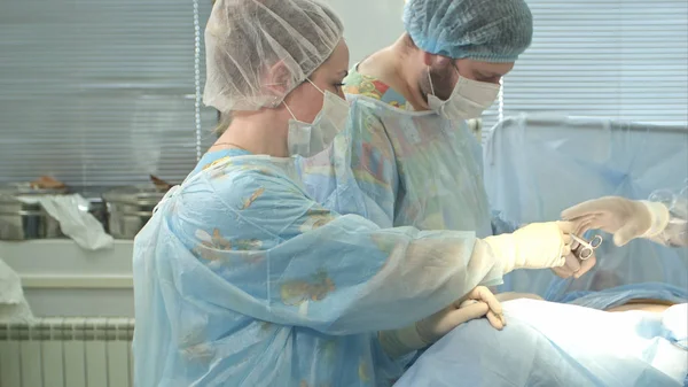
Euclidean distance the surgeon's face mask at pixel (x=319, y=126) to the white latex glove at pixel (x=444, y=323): 0.39 m.
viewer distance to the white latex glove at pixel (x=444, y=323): 1.95 m.
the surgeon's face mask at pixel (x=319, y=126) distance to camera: 2.05 m.
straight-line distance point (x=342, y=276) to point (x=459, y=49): 0.68 m.
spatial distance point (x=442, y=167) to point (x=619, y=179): 0.51 m.
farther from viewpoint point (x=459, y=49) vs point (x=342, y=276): Point (x=459, y=49).
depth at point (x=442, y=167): 2.46 m.
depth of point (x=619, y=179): 2.74 m.
